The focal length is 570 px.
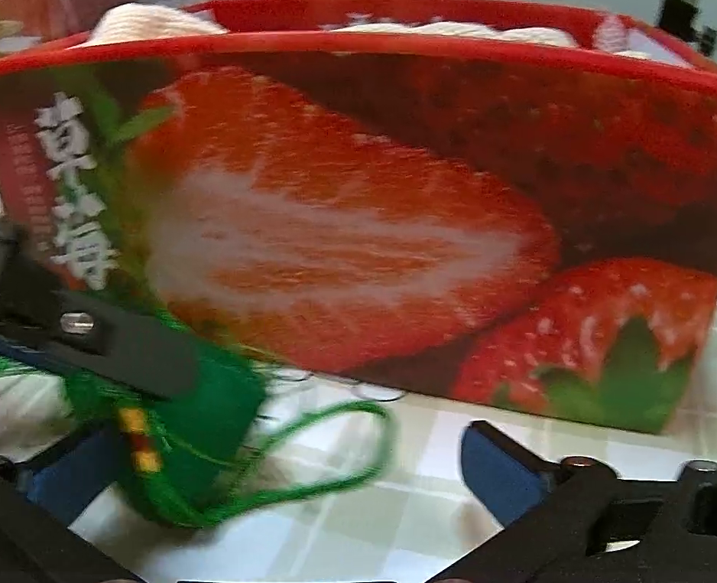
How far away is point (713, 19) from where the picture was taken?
887mm

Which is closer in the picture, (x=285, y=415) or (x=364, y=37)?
(x=364, y=37)

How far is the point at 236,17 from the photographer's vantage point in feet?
1.224

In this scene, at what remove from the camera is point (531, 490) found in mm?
102

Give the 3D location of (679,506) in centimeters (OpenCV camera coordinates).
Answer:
(5.0, 3.2, 7.3)

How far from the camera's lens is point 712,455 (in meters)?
0.178

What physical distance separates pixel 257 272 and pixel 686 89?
0.154 metres

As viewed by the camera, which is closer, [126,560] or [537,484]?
[537,484]

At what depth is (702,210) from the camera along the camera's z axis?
14.3cm

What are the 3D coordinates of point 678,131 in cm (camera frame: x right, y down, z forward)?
(8.9, -4.3, 13.4)

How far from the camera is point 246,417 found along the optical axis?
0.159m

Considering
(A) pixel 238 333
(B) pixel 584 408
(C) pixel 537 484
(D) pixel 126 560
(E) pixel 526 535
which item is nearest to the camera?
(E) pixel 526 535

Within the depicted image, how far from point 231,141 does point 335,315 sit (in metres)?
0.071

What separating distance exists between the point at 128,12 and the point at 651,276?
0.249 meters

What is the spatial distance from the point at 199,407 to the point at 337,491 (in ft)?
0.185

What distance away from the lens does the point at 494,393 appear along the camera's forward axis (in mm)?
202

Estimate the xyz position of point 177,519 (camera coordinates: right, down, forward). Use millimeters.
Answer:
(-52, 67, 152)

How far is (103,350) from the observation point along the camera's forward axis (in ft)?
0.407

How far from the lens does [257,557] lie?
0.503 ft

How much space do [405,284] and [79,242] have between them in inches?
5.59

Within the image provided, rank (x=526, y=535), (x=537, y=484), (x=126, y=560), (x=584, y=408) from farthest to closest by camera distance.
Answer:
(x=584, y=408) > (x=126, y=560) > (x=537, y=484) > (x=526, y=535)

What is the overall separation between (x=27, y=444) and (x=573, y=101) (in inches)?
8.57

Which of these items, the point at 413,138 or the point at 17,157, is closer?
the point at 413,138
